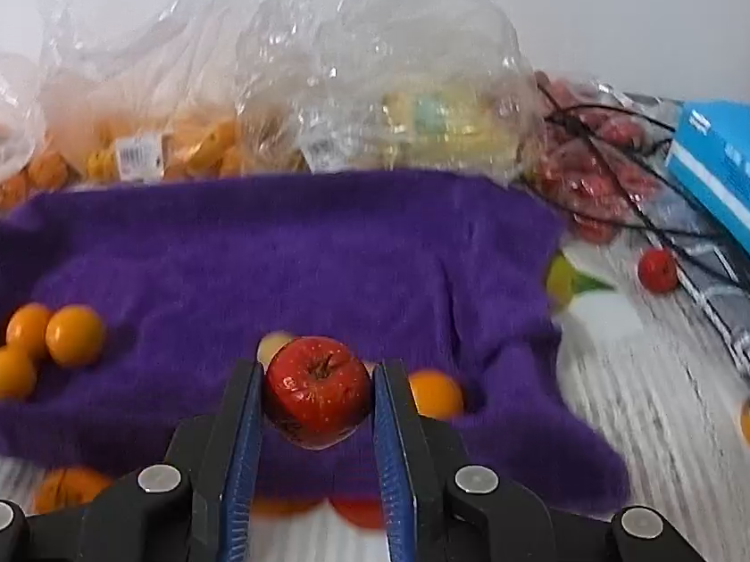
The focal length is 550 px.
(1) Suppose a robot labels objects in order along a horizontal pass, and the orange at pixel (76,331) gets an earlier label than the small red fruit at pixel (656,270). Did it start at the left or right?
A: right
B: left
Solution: B
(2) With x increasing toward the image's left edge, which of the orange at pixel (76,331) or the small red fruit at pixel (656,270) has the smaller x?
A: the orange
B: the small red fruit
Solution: B
